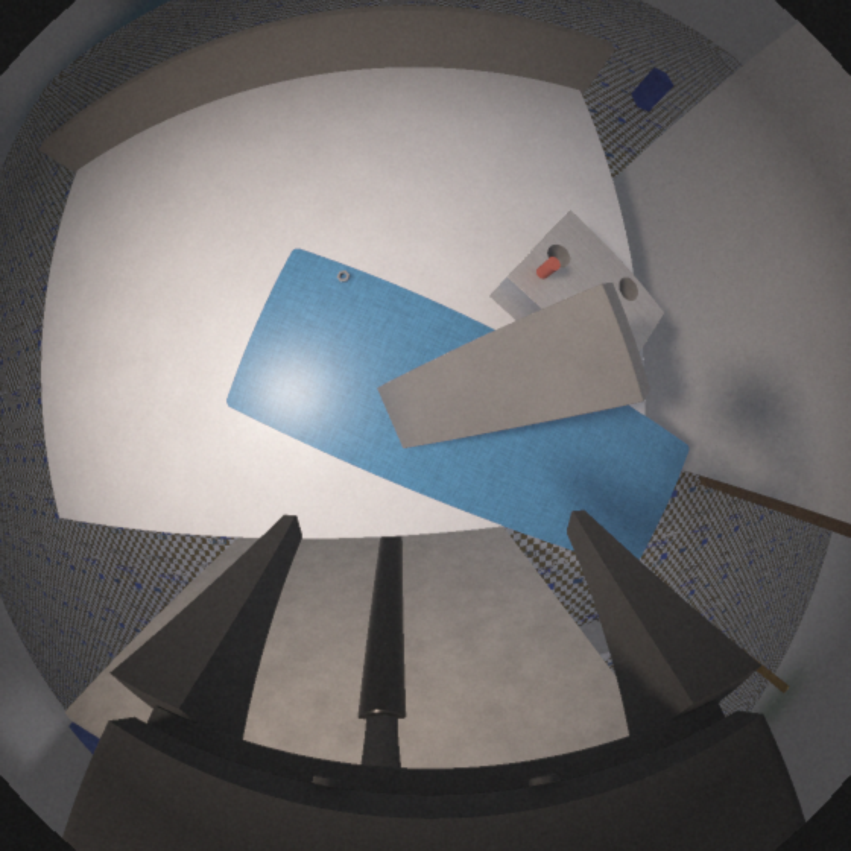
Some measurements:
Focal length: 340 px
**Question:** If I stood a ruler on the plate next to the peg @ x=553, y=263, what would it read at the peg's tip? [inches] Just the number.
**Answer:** 1.1

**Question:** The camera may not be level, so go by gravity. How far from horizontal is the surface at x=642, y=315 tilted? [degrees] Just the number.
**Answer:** 0

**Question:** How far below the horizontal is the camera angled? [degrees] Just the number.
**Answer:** 83

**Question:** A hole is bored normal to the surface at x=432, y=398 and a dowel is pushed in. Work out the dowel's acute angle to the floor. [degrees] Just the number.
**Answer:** 36

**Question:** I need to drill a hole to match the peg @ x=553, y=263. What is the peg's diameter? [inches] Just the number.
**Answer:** 0.5

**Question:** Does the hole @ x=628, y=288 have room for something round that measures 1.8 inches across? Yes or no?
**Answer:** no

